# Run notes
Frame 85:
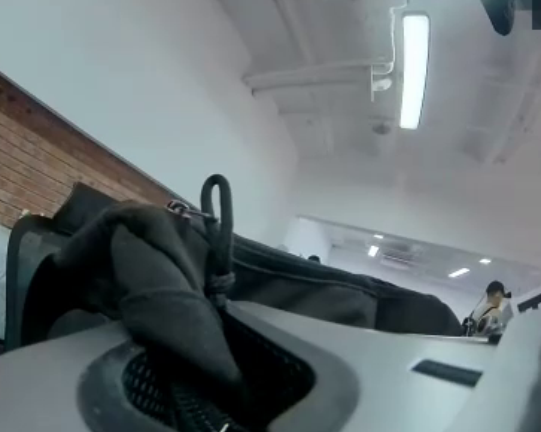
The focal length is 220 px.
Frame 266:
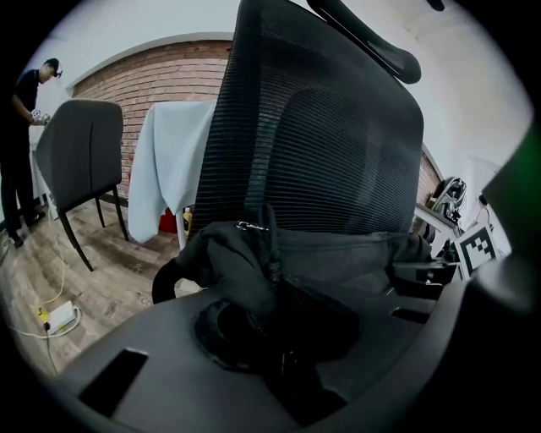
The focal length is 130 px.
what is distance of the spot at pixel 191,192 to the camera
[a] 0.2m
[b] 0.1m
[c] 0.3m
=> [c] 0.3m
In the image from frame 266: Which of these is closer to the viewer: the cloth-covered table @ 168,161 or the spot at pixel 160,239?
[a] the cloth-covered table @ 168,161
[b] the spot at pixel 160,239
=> [a] the cloth-covered table @ 168,161
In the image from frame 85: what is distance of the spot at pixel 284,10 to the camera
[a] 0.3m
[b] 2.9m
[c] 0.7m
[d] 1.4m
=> [d] 1.4m
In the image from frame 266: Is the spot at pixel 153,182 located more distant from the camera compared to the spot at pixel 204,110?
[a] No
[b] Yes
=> [b] Yes
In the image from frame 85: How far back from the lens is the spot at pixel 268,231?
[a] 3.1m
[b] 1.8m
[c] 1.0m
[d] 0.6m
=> [a] 3.1m
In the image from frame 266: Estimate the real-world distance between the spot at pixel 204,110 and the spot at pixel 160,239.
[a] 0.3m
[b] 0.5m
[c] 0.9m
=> [c] 0.9m
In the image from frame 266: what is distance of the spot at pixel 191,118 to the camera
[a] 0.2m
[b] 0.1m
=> [a] 0.2m
